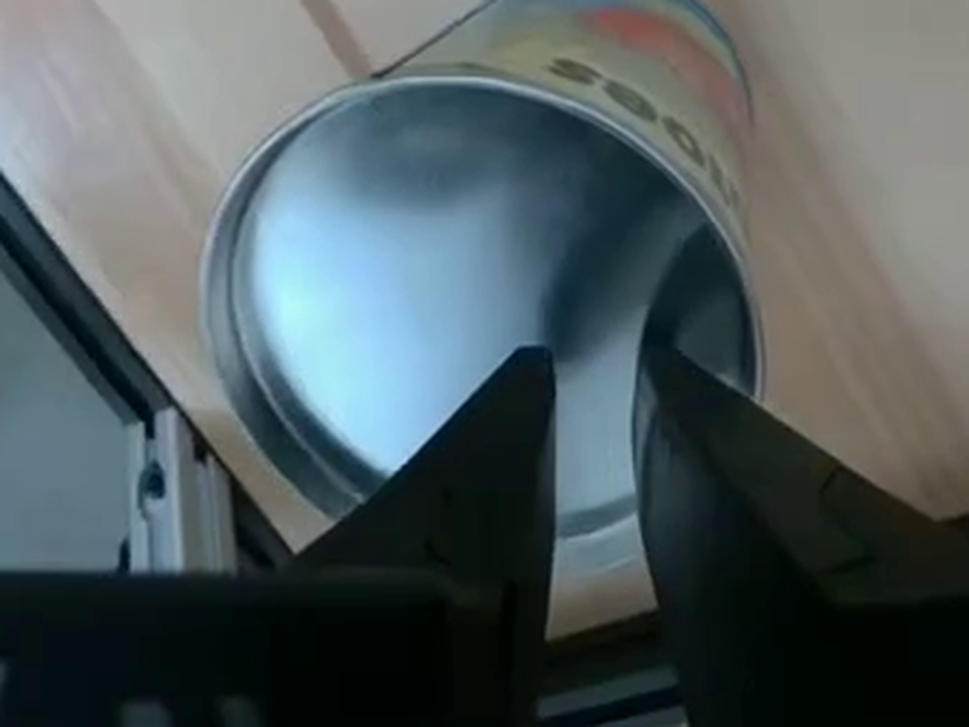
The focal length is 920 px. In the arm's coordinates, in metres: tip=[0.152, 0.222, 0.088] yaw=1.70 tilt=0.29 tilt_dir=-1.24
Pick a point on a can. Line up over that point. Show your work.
Can: pixel (406, 252)
Where the gripper would land: (691, 135)
Gap right in the image ≈ -0.026 m
Gap up in the image ≈ 0.012 m (measured in the arm's xy plane; from this camera angle, the point appears below the landing spot)
Image right, in the arm's axes = (cos(yaw), sin(yaw)) = (cos(1.70), sin(1.70)) = (-0.129, 0.992)
Image up, in the arm's axes = (-sin(yaw), cos(yaw)) = (-0.992, -0.129)
Move = gap right × image right + gap up × image up = -0.026 × (-0.129, 0.992) + 0.012 × (-0.992, -0.129) = (-0.009, -0.027) m
Goal = tip + move = (0.152, 0.222) + (-0.009, -0.027) = (0.143, 0.195) m
Length of the move = √((-0.009)² + (-0.027)²) = 0.028 m
Already lined up (within 0.02 m)? 0.028 ≥ 0.02, so no
